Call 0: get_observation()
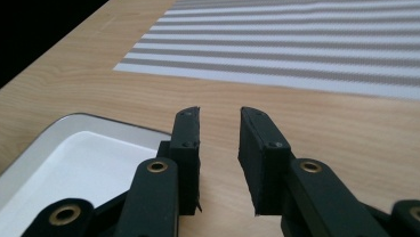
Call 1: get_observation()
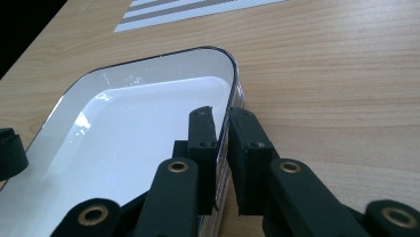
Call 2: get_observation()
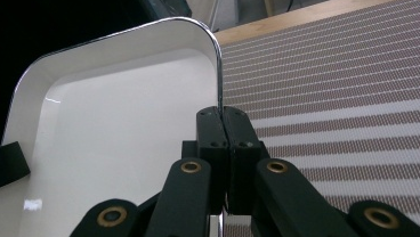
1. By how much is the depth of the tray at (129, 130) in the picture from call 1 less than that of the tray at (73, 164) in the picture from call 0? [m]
0.031
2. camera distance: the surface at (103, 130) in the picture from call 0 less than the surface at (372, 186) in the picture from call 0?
No
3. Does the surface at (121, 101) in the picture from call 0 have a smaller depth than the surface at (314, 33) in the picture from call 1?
No
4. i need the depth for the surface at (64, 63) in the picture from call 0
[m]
0.361
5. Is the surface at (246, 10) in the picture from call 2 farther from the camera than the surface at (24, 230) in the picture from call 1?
Yes
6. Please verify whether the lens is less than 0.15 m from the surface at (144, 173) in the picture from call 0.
Yes
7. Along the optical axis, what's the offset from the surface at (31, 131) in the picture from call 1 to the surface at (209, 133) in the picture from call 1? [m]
-0.149
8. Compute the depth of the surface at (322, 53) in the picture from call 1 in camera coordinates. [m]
0.161
